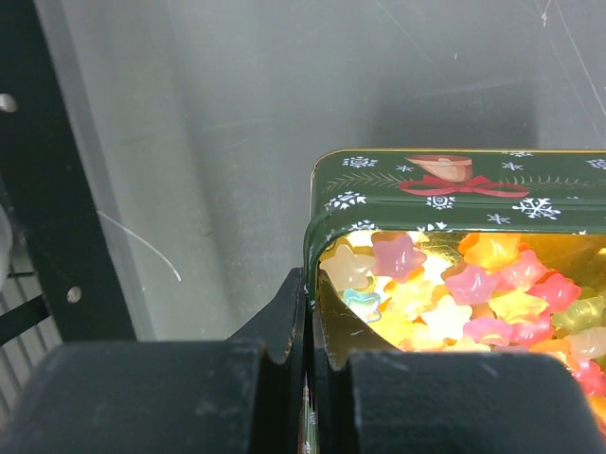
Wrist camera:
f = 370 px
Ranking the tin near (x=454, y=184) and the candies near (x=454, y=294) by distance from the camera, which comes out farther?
The candies
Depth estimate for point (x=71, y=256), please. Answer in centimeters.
Approx. 19.2 centimeters
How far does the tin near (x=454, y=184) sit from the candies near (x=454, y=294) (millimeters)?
Approx. 65 millimeters
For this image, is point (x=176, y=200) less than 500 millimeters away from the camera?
Yes
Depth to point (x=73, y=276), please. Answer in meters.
Approx. 0.191 meters
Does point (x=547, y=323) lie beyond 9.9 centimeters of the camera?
Yes
